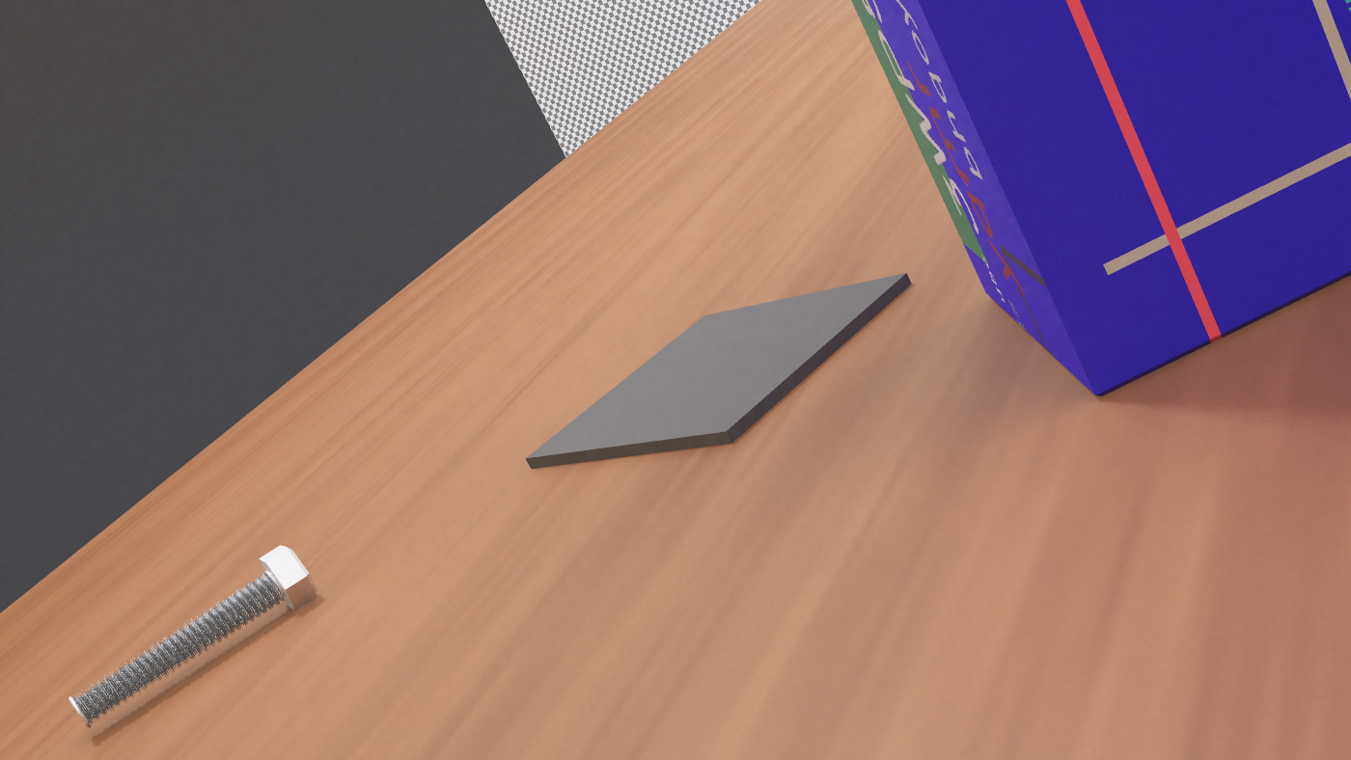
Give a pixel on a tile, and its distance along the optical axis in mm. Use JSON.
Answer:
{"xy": [719, 375], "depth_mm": 285}

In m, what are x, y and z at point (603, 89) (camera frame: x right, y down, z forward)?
(-0.163, -0.661, 3.982)

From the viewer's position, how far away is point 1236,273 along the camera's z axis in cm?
20.5

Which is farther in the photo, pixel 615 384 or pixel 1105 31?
pixel 615 384

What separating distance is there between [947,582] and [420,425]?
0.196m

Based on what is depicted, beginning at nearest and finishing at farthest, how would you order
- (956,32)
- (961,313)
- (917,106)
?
1. (956,32)
2. (917,106)
3. (961,313)

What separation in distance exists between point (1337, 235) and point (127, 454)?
0.582m

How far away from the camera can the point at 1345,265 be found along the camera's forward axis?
206mm

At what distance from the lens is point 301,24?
0.869 meters

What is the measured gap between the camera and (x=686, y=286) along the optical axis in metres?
0.362

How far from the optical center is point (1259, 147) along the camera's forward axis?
201mm

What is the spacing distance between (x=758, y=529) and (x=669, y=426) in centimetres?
5.3

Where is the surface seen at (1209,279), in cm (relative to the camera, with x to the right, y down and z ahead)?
(6.2, -1.2, 20.5)

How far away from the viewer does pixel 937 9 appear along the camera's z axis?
0.195 m

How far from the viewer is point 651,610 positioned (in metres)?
0.214

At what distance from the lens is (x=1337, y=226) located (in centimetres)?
20.4

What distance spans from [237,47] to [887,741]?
72.7 cm

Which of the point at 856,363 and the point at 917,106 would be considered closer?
the point at 917,106
